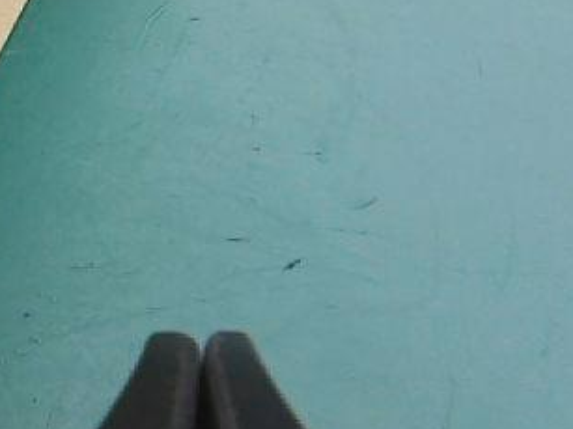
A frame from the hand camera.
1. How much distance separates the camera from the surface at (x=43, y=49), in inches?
~12.0 inches
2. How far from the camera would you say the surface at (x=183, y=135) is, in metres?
~0.296 metres
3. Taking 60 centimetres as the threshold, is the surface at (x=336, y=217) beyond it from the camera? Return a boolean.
False
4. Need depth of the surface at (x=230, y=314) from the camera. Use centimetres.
~26.9 centimetres
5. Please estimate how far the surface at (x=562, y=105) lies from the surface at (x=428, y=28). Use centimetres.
~5.3 centimetres
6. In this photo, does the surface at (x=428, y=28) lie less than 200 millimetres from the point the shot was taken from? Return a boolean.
False
